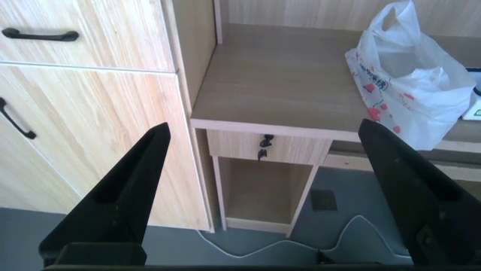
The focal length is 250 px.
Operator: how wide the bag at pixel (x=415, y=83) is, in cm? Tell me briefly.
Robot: In reality, the bag at pixel (x=415, y=83) is 28.7 centimetres wide.
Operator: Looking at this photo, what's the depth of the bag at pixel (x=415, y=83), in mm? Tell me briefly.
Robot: Looking through the camera, the bag at pixel (x=415, y=83) is about 438 millimetres away.
